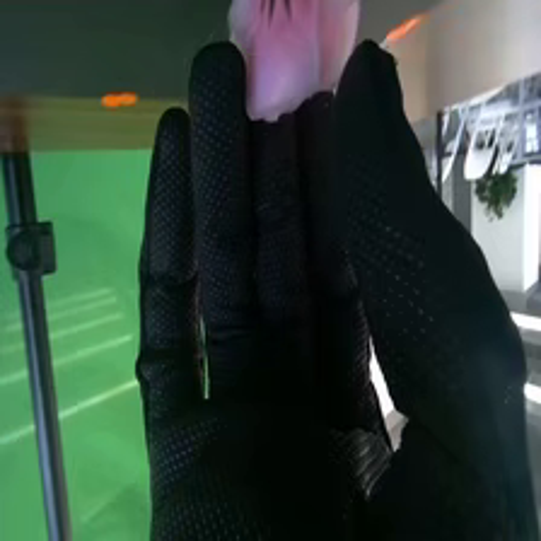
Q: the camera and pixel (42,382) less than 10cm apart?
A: no
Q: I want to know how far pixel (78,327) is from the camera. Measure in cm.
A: 102.4cm
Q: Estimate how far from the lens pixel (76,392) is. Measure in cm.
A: 103.1cm
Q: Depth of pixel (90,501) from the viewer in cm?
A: 108.0cm
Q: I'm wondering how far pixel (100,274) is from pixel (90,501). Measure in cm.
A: 51.5cm
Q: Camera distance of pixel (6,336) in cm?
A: 90.9cm
